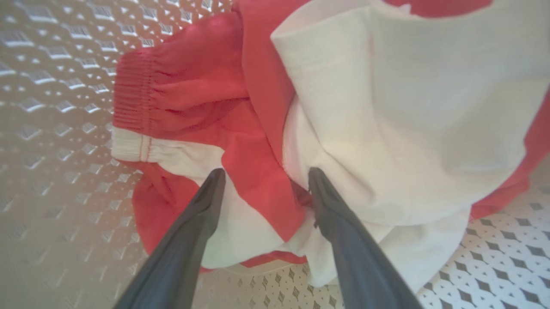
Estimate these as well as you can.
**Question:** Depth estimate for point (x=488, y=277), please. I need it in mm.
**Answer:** The camera is 122 mm from point (x=488, y=277).

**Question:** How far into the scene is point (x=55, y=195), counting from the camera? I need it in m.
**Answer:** Somewhere near 0.110 m.

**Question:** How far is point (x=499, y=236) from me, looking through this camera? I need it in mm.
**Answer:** The depth is 130 mm.

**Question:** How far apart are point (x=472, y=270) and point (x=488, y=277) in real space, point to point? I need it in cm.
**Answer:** Just about 0.9 cm.

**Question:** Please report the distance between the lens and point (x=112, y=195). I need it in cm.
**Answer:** Estimated at 14.4 cm.

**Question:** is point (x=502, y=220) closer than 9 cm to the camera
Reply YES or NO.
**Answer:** NO

